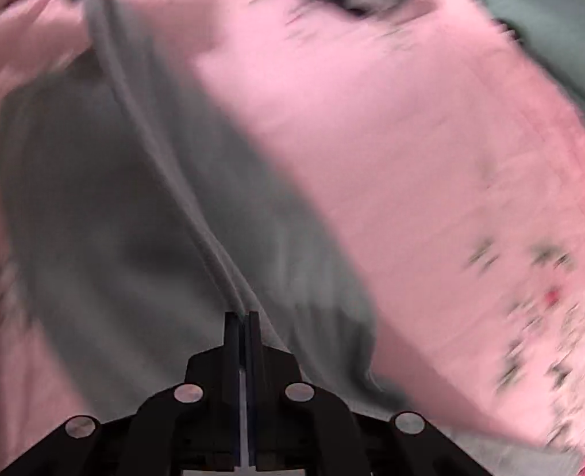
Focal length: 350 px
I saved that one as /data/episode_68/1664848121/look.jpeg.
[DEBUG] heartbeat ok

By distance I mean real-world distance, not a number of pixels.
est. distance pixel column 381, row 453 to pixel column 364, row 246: 21.5 cm.
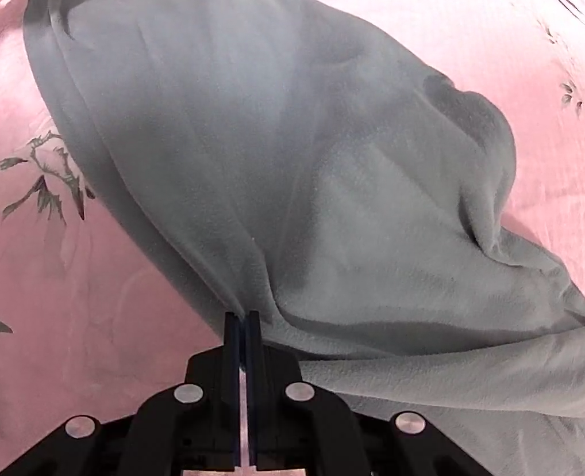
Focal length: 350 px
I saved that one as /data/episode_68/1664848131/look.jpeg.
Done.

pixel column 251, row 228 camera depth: 15.3 cm.
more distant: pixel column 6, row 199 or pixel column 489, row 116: Pixel column 489, row 116.
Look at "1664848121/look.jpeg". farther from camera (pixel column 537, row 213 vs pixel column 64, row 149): Pixel column 537, row 213.
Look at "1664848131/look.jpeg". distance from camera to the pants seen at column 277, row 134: 16.9 cm.
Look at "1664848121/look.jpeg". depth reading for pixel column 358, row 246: 27.4 cm.
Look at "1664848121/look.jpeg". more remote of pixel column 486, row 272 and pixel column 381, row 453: Pixel column 486, row 272.
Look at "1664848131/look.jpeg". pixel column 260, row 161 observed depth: 16.4 cm.
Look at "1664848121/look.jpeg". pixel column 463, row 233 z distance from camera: 29.1 cm.
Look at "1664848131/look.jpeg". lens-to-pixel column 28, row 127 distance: 16.1 cm.
